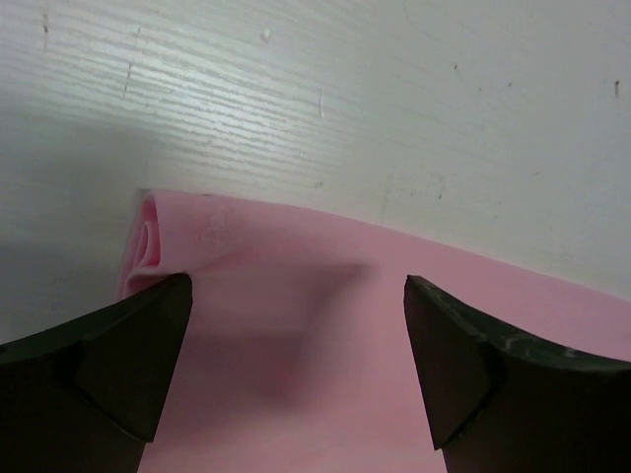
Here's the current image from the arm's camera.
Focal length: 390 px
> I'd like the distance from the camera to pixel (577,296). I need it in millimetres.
262 mm.
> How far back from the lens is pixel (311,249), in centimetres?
16.5 cm.
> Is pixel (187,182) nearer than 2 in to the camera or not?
No.
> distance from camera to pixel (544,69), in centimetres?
20.1 cm.
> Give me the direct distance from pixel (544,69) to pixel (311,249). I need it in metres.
0.159 m.
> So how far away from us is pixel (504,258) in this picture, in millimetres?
223 mm.
